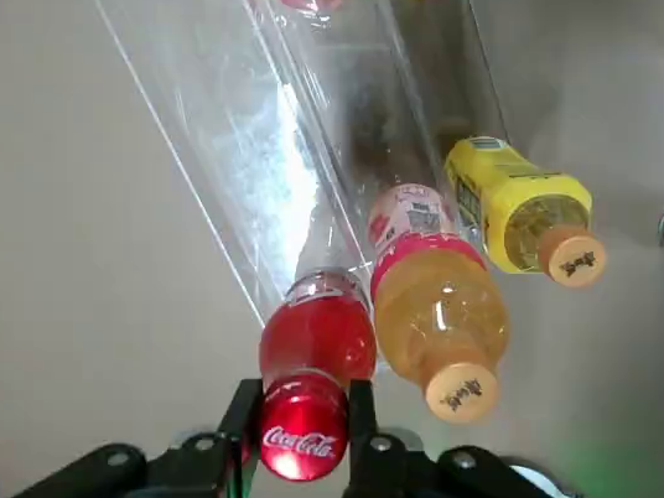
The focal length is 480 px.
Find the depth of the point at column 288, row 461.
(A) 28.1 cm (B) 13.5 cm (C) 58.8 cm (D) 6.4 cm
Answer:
(B)
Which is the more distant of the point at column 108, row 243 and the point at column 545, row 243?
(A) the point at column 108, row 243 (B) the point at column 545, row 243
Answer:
(A)
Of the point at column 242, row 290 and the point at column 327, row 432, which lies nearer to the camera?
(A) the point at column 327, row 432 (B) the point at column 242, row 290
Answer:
(A)
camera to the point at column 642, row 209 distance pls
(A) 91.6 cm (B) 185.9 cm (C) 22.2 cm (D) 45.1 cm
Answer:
(D)
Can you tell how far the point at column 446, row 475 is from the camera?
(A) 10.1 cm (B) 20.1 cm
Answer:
(A)
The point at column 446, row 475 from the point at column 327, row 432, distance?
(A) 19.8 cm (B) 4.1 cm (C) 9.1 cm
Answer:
(B)
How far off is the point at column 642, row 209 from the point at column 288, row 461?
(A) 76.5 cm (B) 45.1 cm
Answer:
(B)
